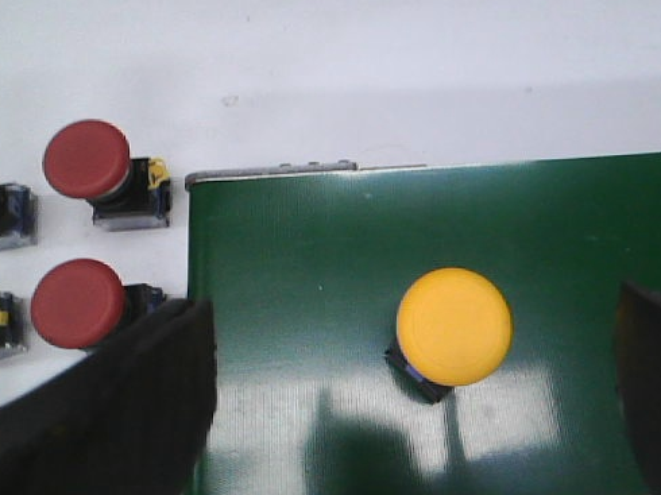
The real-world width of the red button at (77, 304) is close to 3.7 cm.
